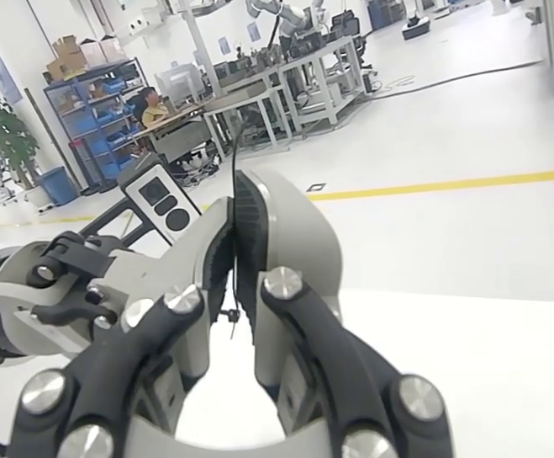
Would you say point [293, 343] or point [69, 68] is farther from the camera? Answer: point [69, 68]
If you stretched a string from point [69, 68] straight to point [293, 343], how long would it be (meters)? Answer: 5.64 metres
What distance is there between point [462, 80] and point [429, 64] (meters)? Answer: 0.98 metres
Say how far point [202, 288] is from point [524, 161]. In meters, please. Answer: 2.59 metres
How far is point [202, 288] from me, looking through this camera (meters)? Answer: 0.09 metres
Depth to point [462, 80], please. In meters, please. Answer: 3.93 metres
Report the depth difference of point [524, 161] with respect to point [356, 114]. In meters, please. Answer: -1.94 metres
